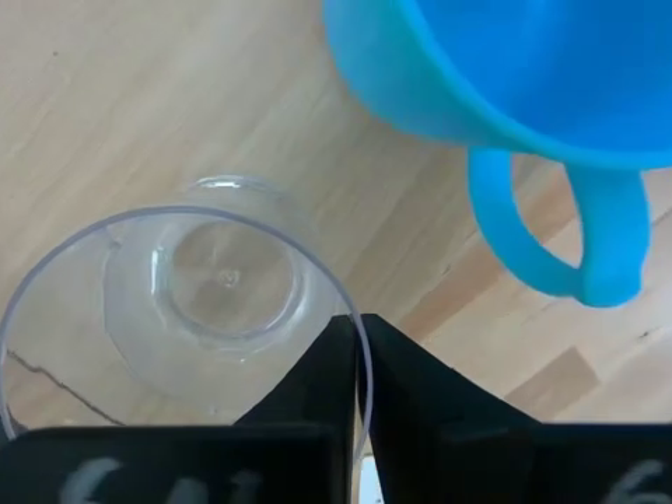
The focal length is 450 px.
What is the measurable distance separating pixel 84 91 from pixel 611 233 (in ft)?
0.501

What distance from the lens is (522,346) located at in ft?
1.187

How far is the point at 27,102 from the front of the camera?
141mm

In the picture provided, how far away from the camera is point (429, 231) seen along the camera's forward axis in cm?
17.2

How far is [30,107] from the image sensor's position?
142mm

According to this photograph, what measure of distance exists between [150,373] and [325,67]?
0.423ft

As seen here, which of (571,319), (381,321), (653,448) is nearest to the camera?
(653,448)

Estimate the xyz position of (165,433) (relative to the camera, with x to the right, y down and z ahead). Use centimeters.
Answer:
(-1.3, 1.4, 3.4)

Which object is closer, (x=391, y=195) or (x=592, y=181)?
(x=592, y=181)

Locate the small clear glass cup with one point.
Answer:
(182, 294)

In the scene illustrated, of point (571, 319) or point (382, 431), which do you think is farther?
point (571, 319)

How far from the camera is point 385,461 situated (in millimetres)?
81

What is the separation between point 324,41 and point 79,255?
0.112m

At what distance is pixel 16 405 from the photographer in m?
0.166

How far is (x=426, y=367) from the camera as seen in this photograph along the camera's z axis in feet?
0.252

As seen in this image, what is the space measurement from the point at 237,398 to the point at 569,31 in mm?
175

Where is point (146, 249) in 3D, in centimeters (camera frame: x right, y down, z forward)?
(-6.7, -0.1, 15.6)

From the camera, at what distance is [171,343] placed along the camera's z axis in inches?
6.56
